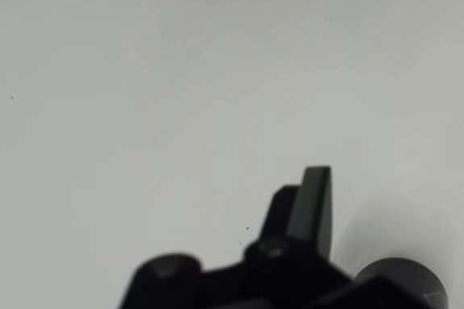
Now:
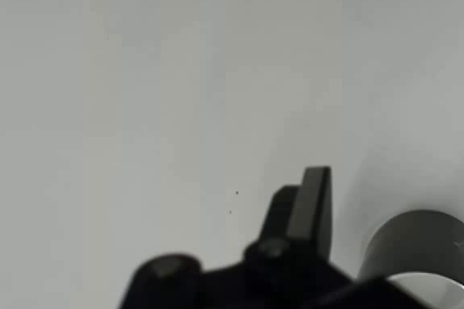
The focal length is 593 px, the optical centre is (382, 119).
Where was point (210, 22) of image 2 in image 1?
[239, 87]
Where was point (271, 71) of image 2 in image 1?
[286, 132]
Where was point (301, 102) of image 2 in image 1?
[309, 161]
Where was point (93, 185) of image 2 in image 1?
[123, 208]
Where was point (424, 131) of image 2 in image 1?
[408, 195]
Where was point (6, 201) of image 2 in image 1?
[45, 212]
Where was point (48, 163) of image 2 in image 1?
[86, 185]
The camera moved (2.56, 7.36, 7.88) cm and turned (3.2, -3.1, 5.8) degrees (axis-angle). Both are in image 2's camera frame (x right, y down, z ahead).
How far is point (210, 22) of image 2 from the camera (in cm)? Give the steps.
Same point in image 1: (239, 87)
Lens distortion: small
Corrected for the turn = (239, 87) rotated by (-3.2, 3.1, -5.8) degrees = (272, 133)
Disparity in y = 133 - 22 = 111 px
Pixels from centre = 133 - 119 = 14 px
Depth = (focal length · move down - pixels from centre · move ahead) / disparity = (593 · 7.36 - 14 · 7.88) / 111 = (4364.48 - 110.32) / 111 = 4254.16 / 111 = 38.3 cm
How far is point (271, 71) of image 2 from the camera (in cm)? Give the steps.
Same point in image 1: (286, 132)
Lens distortion: small
Corrected for the turn = (286, 132) rotated by (-3.2, 3.1, -5.8) degrees = (322, 173)
Disparity in y = 173 - 71 = 102 px
Pixels from centre = 173 - 119 = 54 px
Depth = (focal length · move down - pixels from centre · move ahead) / disparity = (593 · 7.36 - 54 · 7.88) / 102 = (4364.48 - 425.52) / 102 = 3938.96 / 102 = 38.6 cm
